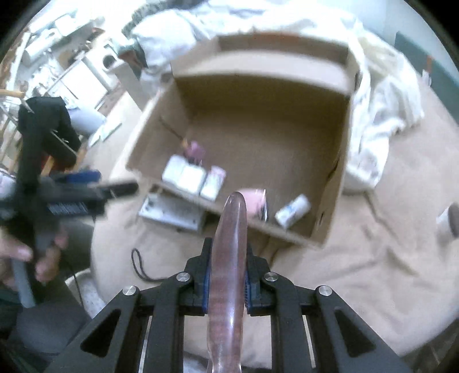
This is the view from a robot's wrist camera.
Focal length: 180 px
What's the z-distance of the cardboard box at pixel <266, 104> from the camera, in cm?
25.7
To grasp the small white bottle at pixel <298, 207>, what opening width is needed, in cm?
2.6
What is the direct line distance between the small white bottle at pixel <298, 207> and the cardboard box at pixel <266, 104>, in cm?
17.4
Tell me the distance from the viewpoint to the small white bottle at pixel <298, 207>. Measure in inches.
8.8
